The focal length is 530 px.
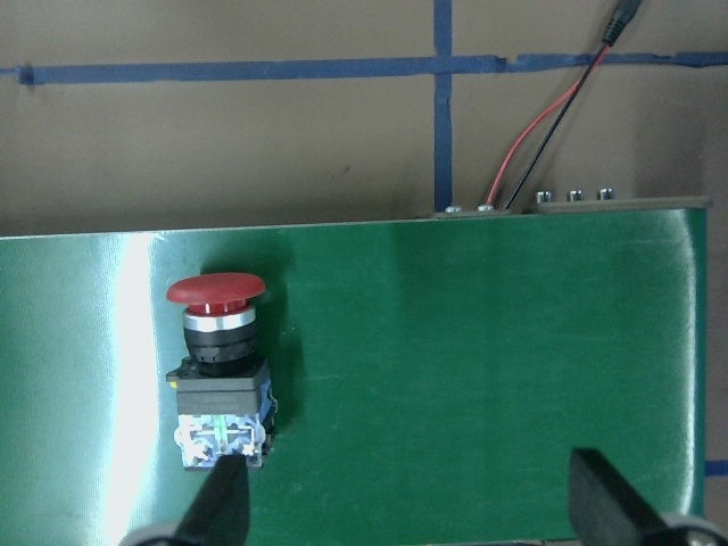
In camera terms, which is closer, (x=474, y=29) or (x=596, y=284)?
(x=596, y=284)

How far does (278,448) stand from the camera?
0.802ft

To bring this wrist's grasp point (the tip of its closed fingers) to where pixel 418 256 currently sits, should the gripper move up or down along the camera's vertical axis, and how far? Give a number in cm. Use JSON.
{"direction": "up", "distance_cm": 6.5}

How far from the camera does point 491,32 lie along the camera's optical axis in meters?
0.29

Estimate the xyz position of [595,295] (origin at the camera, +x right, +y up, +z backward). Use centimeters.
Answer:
(10.3, -1.0, -23.9)

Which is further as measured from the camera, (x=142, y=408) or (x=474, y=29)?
(x=474, y=29)

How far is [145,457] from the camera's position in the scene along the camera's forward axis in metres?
0.24

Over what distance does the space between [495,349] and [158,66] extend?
0.783 ft

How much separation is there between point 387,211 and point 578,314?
11.9cm

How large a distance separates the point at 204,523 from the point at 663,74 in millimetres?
319

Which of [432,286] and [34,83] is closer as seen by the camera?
[432,286]

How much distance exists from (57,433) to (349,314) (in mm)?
147

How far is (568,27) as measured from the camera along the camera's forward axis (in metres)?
0.29

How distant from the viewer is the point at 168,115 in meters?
0.30

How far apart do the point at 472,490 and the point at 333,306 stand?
10.7 cm

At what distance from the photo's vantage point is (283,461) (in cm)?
24.5

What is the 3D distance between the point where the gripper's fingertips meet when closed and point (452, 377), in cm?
8.7

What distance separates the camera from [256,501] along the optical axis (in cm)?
24.5

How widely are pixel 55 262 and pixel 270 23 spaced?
17.0cm

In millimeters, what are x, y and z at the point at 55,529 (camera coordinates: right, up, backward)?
(-146, -120, -246)

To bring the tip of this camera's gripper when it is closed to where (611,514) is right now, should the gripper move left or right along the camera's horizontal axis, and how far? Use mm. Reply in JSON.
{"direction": "right", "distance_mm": 44}

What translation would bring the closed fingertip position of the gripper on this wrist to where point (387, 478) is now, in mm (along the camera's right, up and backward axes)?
(-2, -37, -84)

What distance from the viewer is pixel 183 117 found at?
0.985 feet

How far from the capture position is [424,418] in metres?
0.24

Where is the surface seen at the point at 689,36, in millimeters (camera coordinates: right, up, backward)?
(181, 132, -294)
